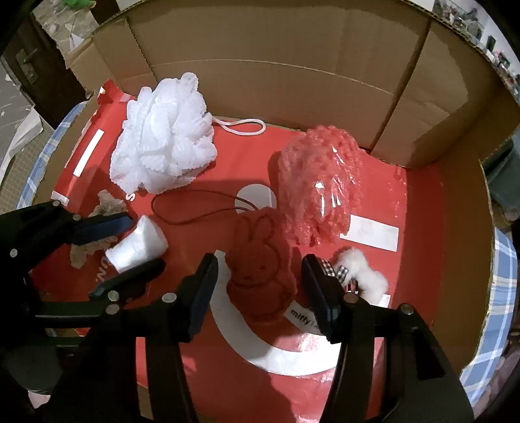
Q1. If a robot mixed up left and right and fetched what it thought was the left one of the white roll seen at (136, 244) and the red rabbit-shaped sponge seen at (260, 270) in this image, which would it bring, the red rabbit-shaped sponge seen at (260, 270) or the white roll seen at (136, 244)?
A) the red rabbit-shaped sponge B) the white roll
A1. A

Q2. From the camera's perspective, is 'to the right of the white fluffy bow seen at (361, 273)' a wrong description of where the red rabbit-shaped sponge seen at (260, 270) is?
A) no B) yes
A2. B

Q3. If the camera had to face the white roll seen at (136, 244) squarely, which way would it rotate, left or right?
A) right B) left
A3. B

